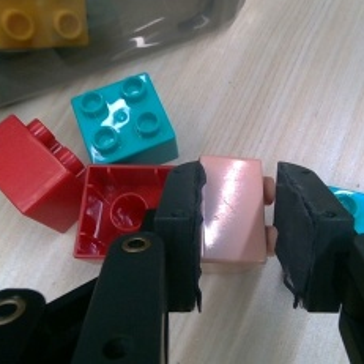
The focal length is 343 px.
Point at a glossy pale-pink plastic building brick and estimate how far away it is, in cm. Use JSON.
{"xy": [232, 211], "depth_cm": 9.7}
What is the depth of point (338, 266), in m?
0.077
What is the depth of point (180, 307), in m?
0.080
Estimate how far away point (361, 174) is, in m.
0.142
